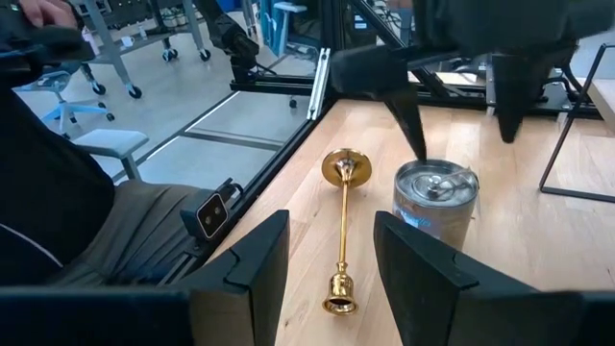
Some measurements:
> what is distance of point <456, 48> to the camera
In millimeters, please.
~215 millimeters
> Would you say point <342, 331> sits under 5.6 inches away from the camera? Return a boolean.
false
